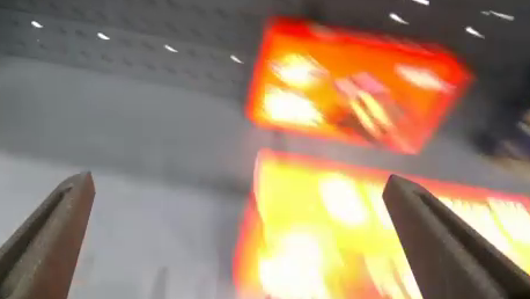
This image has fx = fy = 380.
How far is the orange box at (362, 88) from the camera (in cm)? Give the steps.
Physical span ≈ 20.9 cm
Edges: (254, 68), (450, 106)
Span in the image = sqrt((450 - 254)^2 + (106 - 68)^2) = 200 px
Depth = focal length * physical span / span in the image = 380 * 20.9 / 200 = 39.7 cm
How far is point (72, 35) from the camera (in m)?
0.447
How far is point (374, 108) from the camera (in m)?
0.410
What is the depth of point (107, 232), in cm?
31.5
